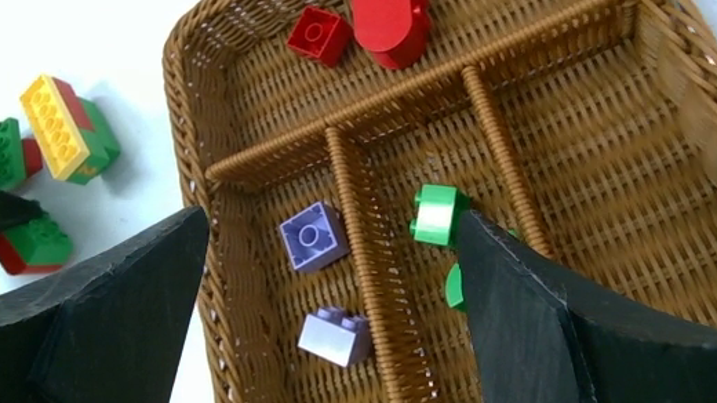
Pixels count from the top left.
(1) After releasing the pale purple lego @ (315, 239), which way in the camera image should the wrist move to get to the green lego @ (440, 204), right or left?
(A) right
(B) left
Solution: A
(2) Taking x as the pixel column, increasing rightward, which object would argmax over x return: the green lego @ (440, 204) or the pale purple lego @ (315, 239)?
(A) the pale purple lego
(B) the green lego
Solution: B
